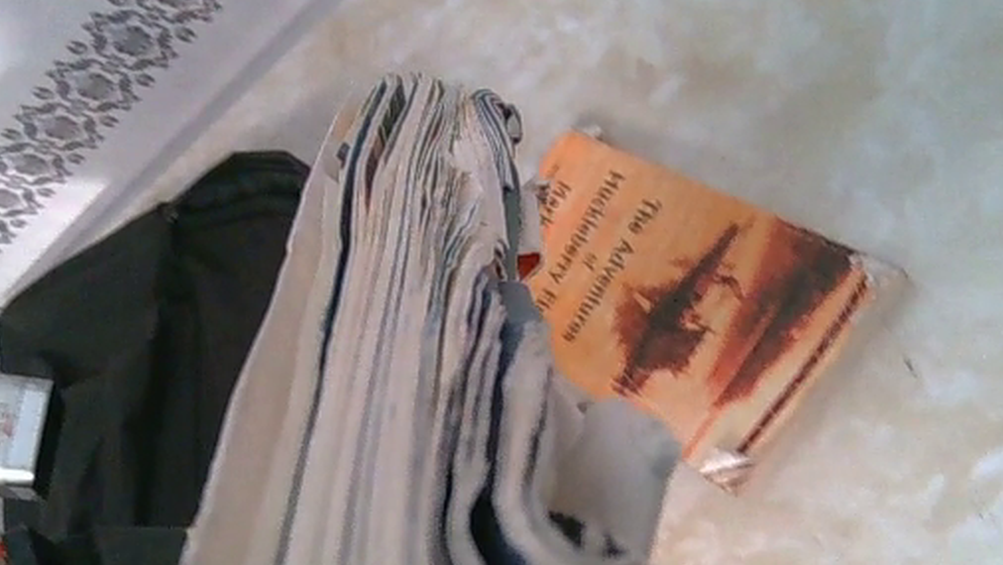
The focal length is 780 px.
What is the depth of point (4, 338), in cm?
59.7
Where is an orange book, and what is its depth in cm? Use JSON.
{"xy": [694, 306], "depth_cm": 33.1}
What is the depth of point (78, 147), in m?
0.696
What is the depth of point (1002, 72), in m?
0.288
